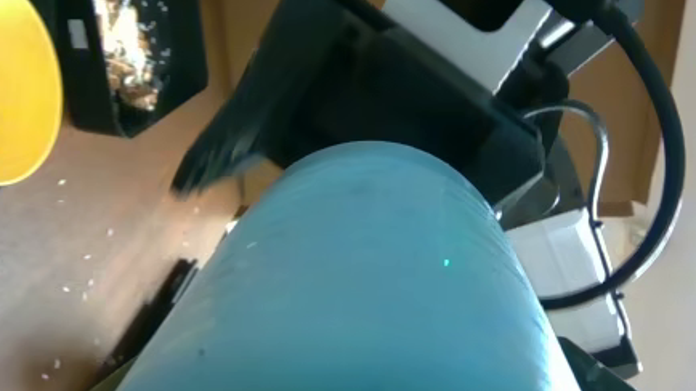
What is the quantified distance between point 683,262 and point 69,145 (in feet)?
9.752

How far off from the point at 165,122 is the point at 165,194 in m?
0.089

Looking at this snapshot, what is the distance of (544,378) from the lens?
65mm

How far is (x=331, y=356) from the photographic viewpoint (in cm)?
6.0

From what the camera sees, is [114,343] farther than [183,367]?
Yes

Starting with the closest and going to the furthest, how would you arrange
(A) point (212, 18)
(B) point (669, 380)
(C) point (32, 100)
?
(C) point (32, 100), (A) point (212, 18), (B) point (669, 380)

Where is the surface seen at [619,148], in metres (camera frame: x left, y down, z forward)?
(-0.538, -0.094, 1.010)

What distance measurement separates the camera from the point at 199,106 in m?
0.768

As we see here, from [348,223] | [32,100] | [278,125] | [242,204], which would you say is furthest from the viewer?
[242,204]

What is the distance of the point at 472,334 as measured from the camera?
0.068m

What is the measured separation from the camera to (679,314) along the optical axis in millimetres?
2743

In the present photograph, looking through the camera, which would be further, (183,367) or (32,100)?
(32,100)

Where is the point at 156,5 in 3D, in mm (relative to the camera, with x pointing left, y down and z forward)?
(227, -226, 618)

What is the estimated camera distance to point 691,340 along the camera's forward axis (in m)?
2.782

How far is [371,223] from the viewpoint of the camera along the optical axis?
89 mm

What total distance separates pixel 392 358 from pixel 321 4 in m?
0.127

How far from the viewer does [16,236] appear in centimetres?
38.5

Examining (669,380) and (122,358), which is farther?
(669,380)

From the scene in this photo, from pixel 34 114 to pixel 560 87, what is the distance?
324mm

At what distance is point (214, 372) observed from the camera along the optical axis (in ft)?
0.204

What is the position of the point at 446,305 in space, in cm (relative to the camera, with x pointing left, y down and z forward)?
(-1.4, 1.5, 7.2)

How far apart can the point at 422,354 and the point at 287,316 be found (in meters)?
0.017

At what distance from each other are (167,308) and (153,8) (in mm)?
363
